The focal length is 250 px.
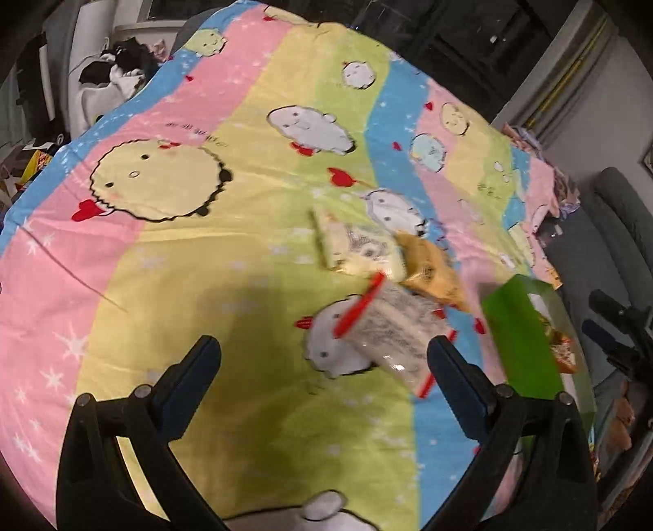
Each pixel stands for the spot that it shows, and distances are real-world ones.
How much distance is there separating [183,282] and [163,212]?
0.231 ft

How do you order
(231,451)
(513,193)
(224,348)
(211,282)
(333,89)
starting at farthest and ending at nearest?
(513,193)
(333,89)
(211,282)
(224,348)
(231,451)

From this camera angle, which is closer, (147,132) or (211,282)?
(211,282)

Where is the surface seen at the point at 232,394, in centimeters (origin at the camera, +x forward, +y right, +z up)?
(12.9, -5.7, -7.6)

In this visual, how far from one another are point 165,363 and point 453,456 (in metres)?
0.231

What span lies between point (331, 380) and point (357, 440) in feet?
0.155

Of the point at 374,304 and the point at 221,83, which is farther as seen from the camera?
the point at 221,83

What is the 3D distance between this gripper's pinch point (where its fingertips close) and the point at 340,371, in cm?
5.4

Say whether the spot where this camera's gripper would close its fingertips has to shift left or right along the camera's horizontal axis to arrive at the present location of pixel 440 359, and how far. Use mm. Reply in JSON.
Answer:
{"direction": "right", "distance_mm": 47}

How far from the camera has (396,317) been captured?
189 millimetres

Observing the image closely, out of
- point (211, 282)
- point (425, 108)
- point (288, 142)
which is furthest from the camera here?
point (425, 108)

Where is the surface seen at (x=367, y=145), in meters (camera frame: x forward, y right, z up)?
(0.435, 0.077, 0.233)

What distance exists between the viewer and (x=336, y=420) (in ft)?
0.467

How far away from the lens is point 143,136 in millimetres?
204

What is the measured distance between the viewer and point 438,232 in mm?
351

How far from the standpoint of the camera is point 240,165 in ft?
0.820

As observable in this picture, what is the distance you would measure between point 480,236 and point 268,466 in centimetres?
49.0

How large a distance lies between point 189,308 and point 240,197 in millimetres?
122

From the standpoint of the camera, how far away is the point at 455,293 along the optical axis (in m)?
0.220

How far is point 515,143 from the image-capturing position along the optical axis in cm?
62.3

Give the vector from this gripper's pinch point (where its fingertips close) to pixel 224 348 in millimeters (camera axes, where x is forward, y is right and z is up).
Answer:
(13, -65, -17)

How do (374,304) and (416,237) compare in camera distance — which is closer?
(374,304)

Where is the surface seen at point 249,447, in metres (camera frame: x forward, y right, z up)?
(0.111, -0.044, -0.103)

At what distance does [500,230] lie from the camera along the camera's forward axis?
53.7 centimetres

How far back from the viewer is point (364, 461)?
0.418 ft

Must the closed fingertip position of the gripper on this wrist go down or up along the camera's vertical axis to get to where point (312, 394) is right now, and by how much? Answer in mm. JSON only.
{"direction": "down", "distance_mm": 48}

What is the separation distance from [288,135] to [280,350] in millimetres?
307
